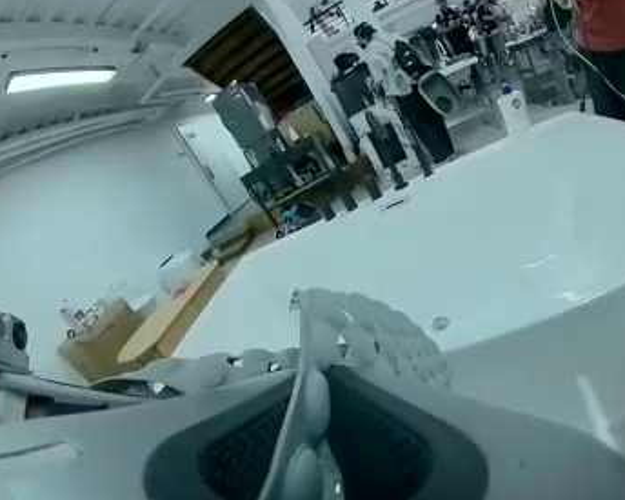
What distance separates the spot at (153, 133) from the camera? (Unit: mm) 4066 millimeters
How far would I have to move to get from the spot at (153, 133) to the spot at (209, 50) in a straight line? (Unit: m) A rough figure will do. 1.73 meters
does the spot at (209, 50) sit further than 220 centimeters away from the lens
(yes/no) Yes
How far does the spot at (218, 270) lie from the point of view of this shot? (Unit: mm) 2013 millimeters
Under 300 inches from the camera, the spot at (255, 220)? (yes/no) Yes
